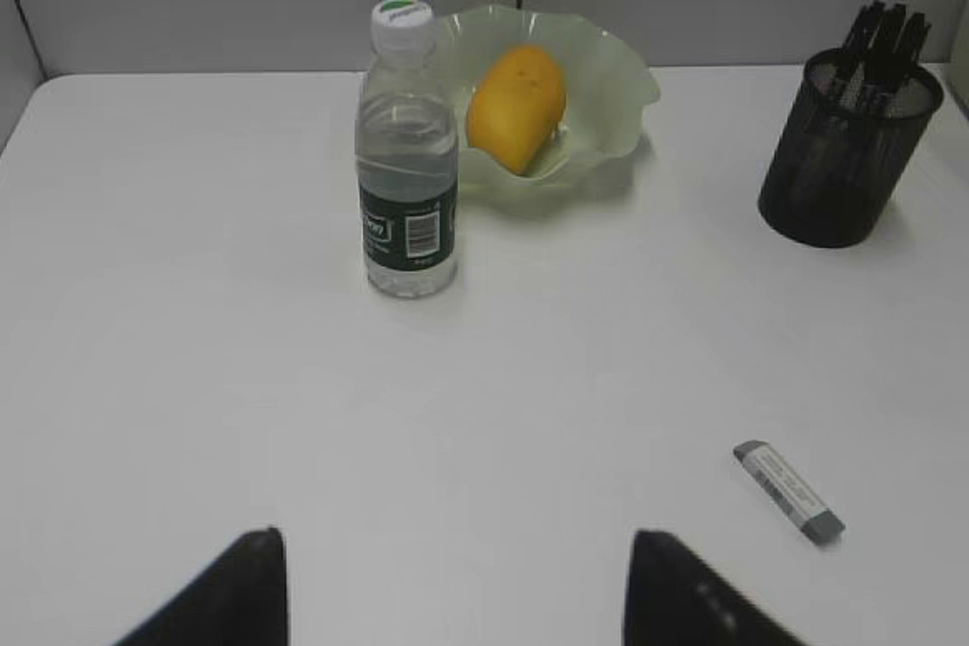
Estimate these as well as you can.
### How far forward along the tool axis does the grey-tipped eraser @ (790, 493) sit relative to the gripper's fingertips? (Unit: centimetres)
Around 26.8 centimetres

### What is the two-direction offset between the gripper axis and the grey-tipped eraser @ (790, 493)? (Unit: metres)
Right: 0.174 metres; down: 0.131 metres

